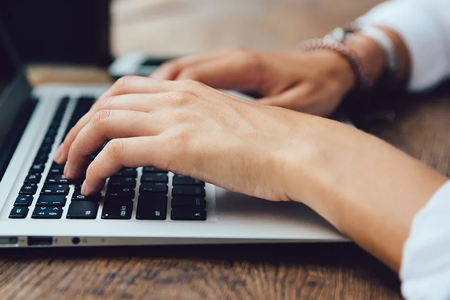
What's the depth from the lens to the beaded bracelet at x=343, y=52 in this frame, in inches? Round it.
It's roughly 21 inches from the lens.

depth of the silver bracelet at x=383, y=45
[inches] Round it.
22 inches or so.

